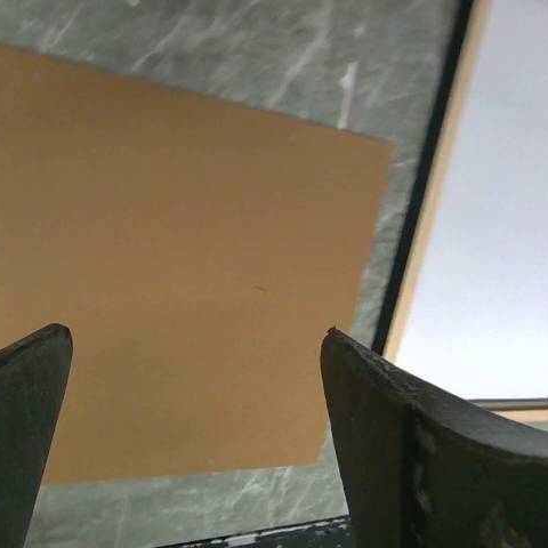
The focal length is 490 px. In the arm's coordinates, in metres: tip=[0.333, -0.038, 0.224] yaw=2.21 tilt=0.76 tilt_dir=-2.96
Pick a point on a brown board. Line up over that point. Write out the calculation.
Brown board: at (73, 263)
Going straight down, the gripper lands at: (85, 238)
Gap right in the image: about -0.009 m
Gap up in the image: about -0.017 m
Image right, in the arm's axes = (cos(yaw), sin(yaw)) = (cos(2.21), sin(2.21)) = (-0.597, 0.803)
Image up, in the arm's axes = (-sin(yaw), cos(yaw)) = (-0.803, -0.597)
Move = gap right * image right + gap up * image up = -0.009 * (-0.597, 0.803) + (-0.017) * (-0.803, -0.597) = (0.019, 0.003) m
Target = tip + move = (0.333, -0.038) + (0.019, 0.003) = (0.352, -0.035) m
Length of the move = sqrt(0.019^2 + 0.003^2) = 0.019 m
Lined up before the move (within 0.02 m)? 0.019 < 0.02, so yes
